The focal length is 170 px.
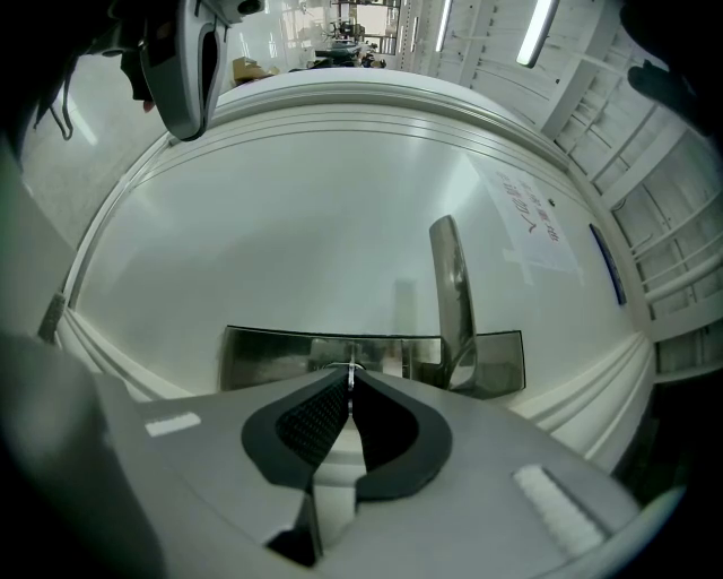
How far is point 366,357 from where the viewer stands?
14.1cm

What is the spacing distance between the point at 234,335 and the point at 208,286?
0.265ft

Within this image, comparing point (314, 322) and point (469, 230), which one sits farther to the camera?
point (469, 230)

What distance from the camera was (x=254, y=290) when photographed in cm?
16.9

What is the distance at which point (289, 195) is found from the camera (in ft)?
0.739

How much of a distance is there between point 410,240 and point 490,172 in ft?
1.052

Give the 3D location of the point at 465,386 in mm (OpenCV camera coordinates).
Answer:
(66, 63, 87)

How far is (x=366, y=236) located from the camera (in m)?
0.199

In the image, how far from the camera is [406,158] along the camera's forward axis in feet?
0.897

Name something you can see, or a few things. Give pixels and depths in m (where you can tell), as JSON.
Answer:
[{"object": "lock plate", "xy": [272, 356], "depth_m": 0.137}, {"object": "thin key", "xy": [351, 370]}, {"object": "handle", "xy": [451, 295], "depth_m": 0.107}]

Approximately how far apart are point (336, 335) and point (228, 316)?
12.0cm

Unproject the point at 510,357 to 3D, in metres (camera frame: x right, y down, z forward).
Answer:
(0.165, 0.081, 0.143)

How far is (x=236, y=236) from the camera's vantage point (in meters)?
0.195

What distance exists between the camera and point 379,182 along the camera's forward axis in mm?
240

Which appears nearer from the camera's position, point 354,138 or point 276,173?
point 276,173

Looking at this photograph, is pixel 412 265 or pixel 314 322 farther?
pixel 412 265

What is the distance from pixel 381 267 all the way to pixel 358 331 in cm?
7.3

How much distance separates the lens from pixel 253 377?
0.128 meters
